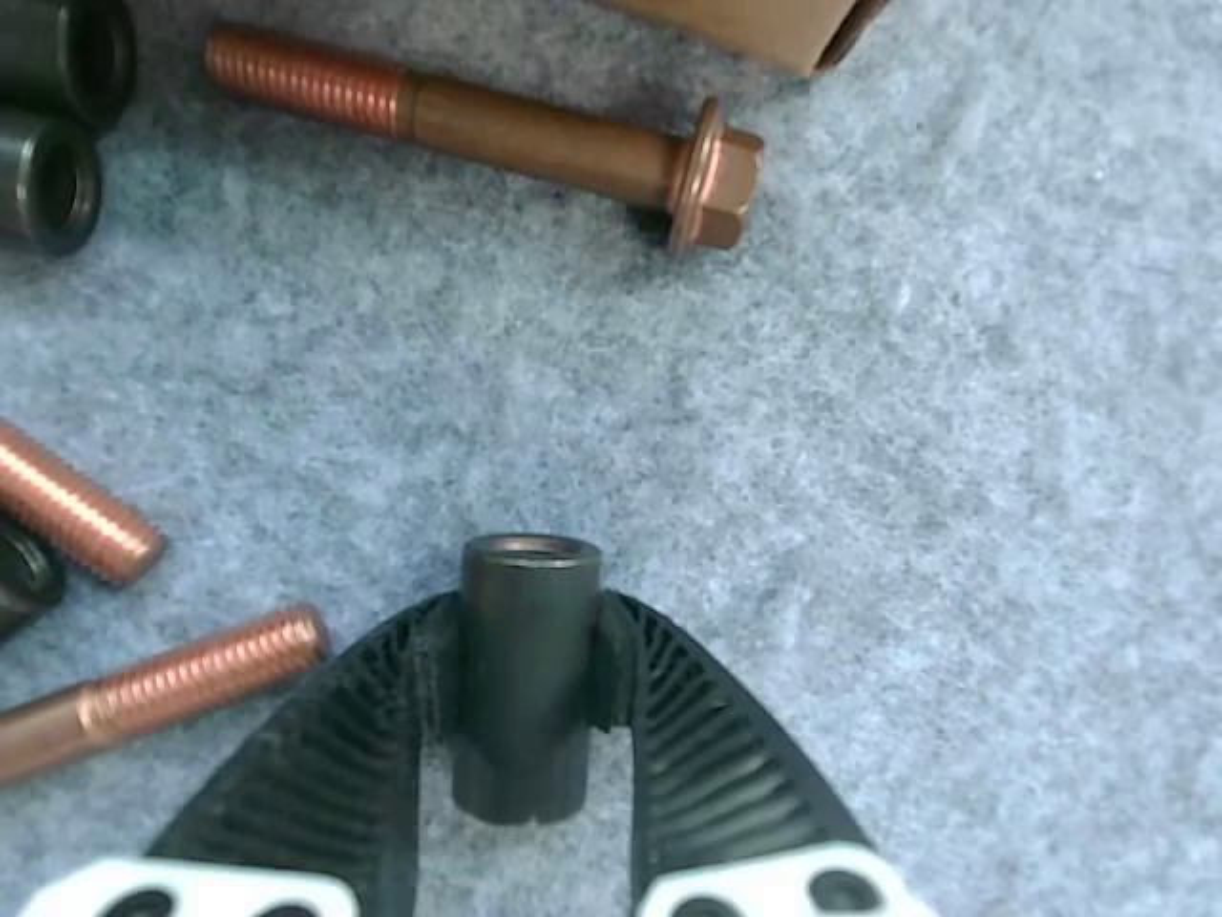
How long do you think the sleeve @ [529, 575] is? Around 1.6 inches, longest side.
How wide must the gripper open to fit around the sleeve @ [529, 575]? Somewhere near 0.7 inches.
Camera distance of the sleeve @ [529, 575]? I'd estimate 4.4 inches.
